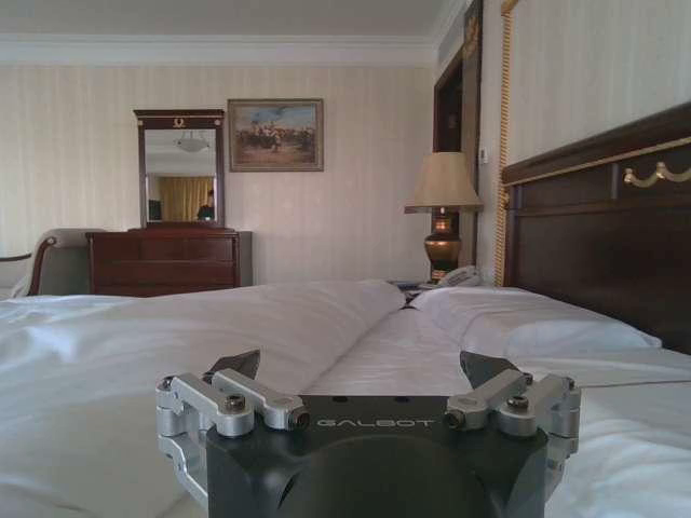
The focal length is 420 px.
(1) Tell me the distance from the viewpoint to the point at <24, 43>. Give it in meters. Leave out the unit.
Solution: 3.475
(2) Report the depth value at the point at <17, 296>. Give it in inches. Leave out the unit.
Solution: 118.2
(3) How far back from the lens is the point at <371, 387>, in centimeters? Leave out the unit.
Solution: 92.3
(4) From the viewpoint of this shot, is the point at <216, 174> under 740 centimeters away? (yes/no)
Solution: Yes
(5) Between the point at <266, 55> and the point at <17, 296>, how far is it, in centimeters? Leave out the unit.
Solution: 264.0
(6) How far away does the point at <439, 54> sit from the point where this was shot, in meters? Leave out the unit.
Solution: 3.346
